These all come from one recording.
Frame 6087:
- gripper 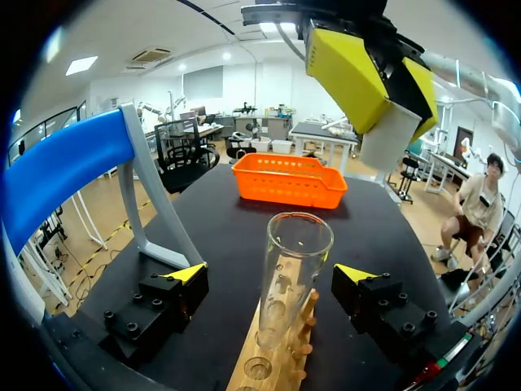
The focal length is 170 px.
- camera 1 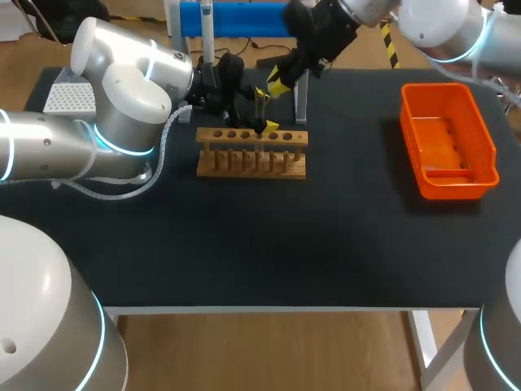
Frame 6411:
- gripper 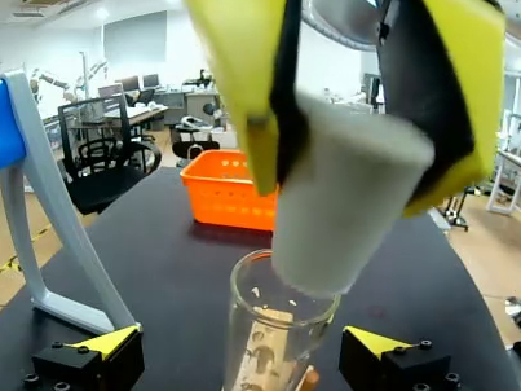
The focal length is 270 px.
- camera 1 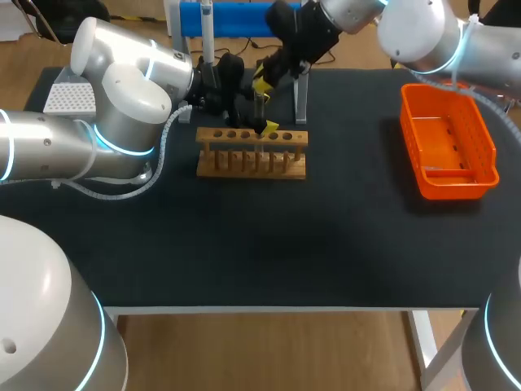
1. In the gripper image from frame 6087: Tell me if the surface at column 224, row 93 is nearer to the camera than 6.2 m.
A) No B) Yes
B)
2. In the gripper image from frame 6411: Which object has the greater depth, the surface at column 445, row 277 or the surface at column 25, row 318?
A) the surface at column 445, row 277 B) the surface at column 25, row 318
A)
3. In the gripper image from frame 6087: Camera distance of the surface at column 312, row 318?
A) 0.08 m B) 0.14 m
B)
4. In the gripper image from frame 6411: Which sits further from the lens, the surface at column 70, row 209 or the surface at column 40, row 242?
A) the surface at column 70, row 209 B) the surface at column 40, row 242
B)
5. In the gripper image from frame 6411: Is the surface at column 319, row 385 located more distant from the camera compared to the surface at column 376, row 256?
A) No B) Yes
A)
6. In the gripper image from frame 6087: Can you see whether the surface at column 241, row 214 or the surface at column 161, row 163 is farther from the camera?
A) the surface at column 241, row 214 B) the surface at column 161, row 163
B)
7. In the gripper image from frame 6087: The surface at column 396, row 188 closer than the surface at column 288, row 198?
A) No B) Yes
A)
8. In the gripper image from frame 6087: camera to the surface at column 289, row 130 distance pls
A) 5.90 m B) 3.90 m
B)
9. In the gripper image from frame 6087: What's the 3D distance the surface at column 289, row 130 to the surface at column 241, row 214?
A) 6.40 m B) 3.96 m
B)
